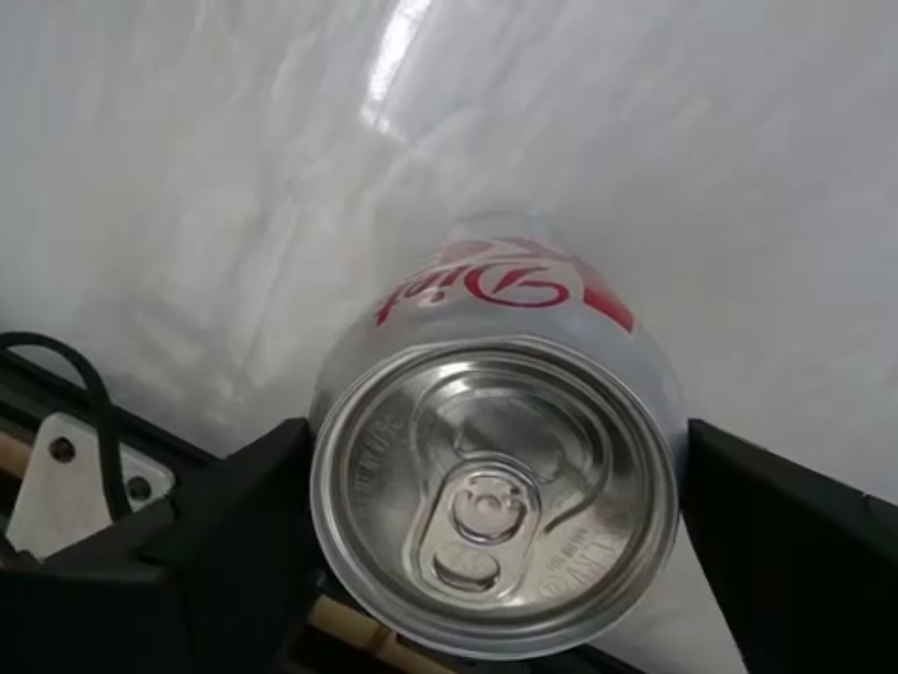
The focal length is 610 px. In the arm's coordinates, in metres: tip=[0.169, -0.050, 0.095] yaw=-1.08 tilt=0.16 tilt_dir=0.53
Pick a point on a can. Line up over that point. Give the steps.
Can: pixel (498, 418)
Spot straight below the gripper: (495, 448)
Offset right in the picture ≈ -0.001 m
Offset up in the picture ≈ 0.011 m
Picture right, in the arm's axes = (cos(yaw), sin(yaw)) = (cos(-1.08), sin(-1.08)) = (0.471, -0.882)
Picture up, in the arm's axes = (-sin(yaw), cos(yaw)) = (0.882, 0.471)
Move = offset right × picture right + offset up × picture up = -0.001 × (0.471, -0.882) + 0.011 × (0.882, 0.471) = (0.009, 0.006) m
New position = tip + move = (0.169, -0.050) + (0.009, 0.006) = (0.178, -0.044) m
Length of the move = √(0.009² + 0.006²) = 0.011 m
Lined up to begin with (within 0.02 m)? 0.011 < 0.02, so yes
